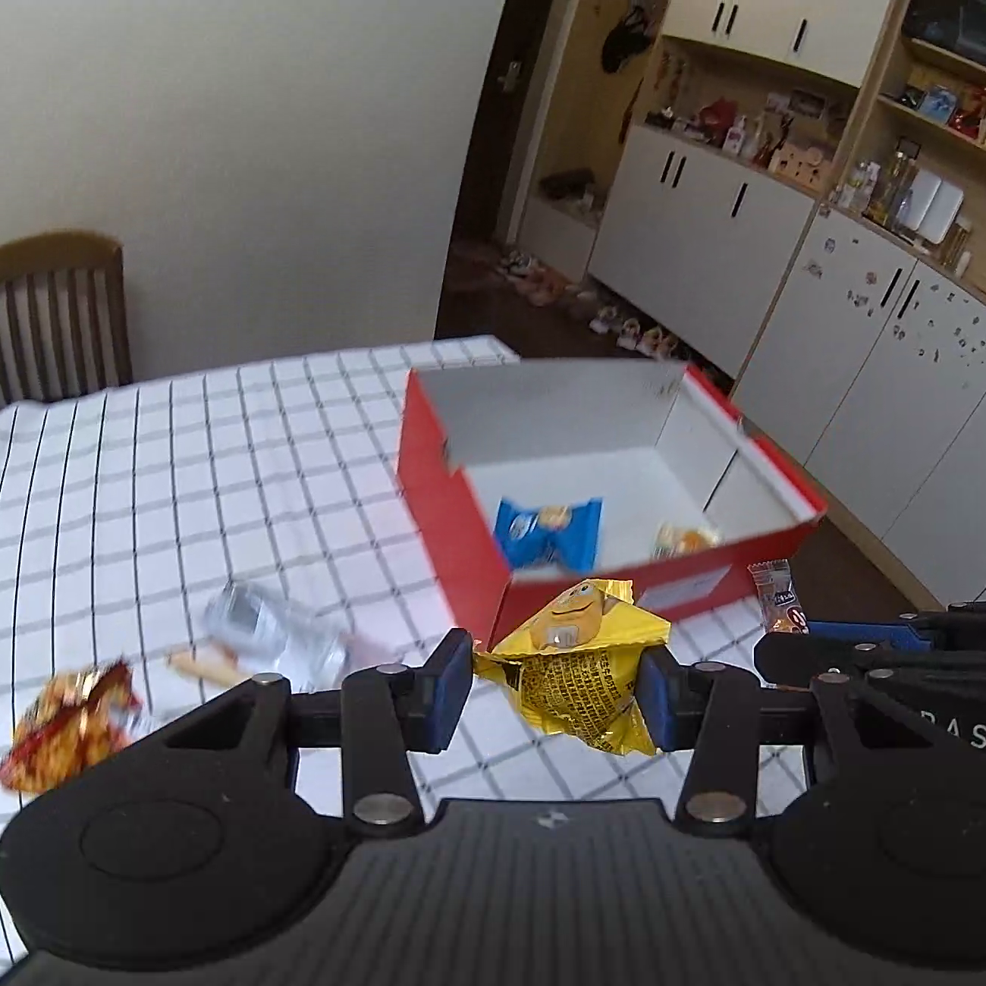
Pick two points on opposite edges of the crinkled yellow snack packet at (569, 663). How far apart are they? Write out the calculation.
Real size ≈ 4.2 cm
Opposite edges: (562, 732), (578, 583)
Apparent size = √((578 − 562)² + (732 − 583)²) = 150 px
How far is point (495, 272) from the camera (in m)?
2.774
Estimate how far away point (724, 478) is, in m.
0.514
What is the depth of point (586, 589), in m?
0.160
